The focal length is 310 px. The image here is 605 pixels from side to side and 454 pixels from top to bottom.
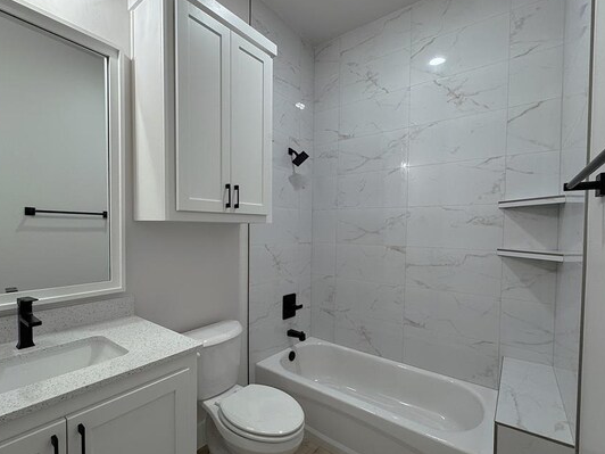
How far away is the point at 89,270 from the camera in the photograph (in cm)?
133

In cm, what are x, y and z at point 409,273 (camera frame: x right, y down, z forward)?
(75, 33, 219)

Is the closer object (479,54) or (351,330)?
(479,54)

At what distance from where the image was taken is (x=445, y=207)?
6.78 feet

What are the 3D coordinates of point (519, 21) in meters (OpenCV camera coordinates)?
(1.23, -1.17, 1.85)

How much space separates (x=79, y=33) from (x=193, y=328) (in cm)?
149

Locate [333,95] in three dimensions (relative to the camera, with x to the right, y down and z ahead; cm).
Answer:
(25, -108, 259)

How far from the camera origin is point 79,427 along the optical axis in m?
0.81

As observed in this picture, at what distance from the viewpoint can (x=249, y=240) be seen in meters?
2.10

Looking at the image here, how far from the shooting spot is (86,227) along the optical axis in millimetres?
1334

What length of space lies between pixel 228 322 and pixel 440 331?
4.55 feet

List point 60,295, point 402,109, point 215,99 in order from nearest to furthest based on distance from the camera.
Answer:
1. point 60,295
2. point 215,99
3. point 402,109

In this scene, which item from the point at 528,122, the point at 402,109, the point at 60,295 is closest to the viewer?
the point at 60,295

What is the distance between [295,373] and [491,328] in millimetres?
1334

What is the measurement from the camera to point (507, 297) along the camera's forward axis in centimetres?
185

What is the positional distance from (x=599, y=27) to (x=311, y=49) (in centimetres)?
211

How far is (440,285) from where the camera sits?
6.80 ft

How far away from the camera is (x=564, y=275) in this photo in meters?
1.50

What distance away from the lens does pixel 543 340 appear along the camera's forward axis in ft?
5.75

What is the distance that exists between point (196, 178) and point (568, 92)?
1.79m

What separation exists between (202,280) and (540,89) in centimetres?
217

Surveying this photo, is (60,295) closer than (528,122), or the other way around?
(60,295)
